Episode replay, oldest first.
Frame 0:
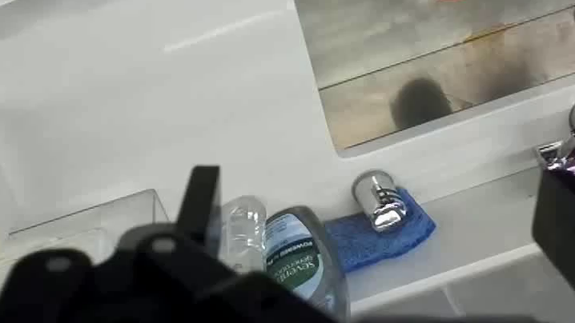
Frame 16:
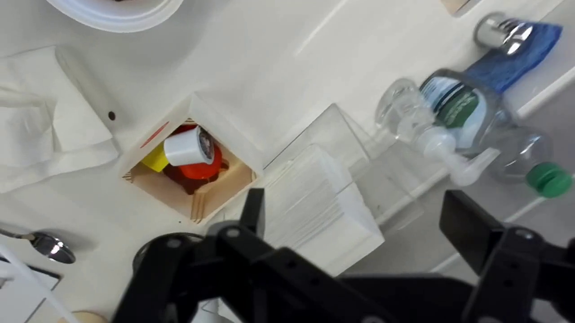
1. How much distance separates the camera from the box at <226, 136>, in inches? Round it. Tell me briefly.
Around 17 inches.
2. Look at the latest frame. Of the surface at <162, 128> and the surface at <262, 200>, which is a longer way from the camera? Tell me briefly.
The surface at <162, 128> is further away.
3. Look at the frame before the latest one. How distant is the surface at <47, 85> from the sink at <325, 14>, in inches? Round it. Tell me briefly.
About 10 inches apart.
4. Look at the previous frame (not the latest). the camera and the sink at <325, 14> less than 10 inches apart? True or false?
false
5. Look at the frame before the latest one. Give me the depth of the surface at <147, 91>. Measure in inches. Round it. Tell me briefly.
Roughly 21 inches from the viewpoint.
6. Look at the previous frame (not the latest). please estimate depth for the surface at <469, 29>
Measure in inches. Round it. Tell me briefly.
I'd estimate 23 inches.
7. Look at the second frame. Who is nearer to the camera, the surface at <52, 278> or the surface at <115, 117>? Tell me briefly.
The surface at <115, 117> is closer.
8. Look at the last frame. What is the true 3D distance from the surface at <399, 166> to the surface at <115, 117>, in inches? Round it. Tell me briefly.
Around 17 inches.
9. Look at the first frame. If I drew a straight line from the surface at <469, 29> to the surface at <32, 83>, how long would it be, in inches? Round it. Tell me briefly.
About 17 inches apart.
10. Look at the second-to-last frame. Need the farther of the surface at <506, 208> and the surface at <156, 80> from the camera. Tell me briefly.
It would be the surface at <506, 208>.
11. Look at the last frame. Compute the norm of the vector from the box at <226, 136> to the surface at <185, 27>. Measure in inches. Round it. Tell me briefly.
Estimated: 5 inches.
